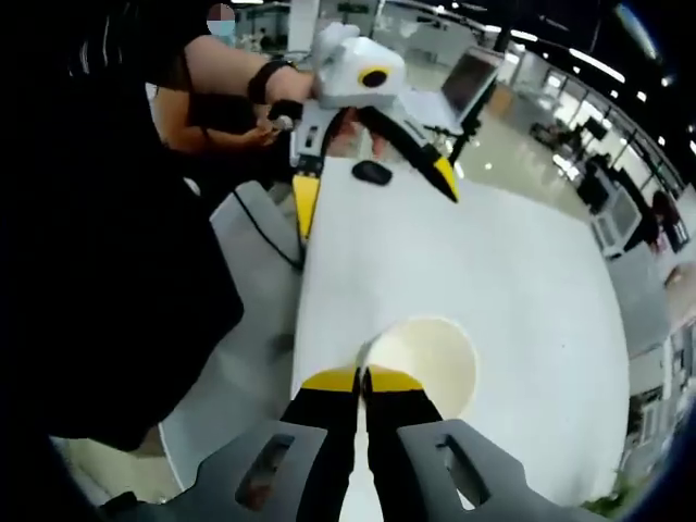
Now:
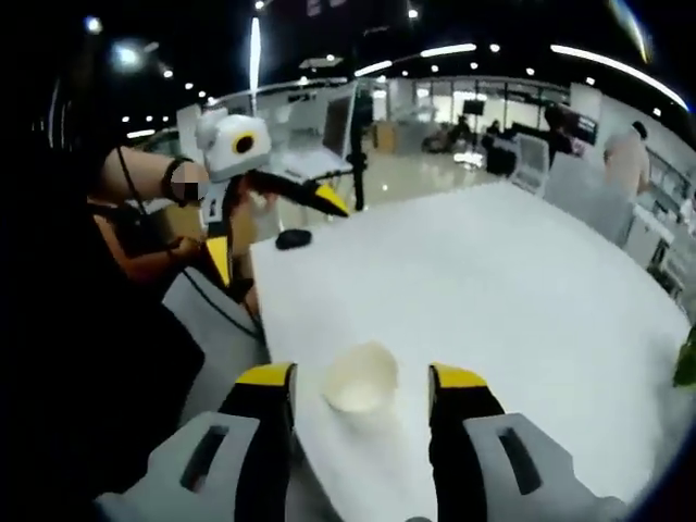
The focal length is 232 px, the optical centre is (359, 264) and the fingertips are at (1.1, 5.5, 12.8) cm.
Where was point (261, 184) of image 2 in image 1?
[372, 123]
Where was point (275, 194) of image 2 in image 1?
[385, 139]
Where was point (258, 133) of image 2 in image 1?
[394, 71]
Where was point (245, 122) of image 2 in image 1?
[383, 55]
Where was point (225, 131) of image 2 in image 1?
[355, 56]
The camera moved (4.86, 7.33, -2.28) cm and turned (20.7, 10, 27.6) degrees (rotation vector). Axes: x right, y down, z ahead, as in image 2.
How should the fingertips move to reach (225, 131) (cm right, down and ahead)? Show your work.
In image 1: (355, 56)
Lens distortion: too large to triangulate
Depth ~ 18.1 cm
Right of the camera ~ -13.9 cm
Down from the camera ~ -13.9 cm
From the fingertips = (right, down, depth) - fingertips = (-13.9, -13.9, 18.1) - (1.1, 5.5, 12.8) = (-15.0, -19.4, 5.3) cm
Between the fingers? no
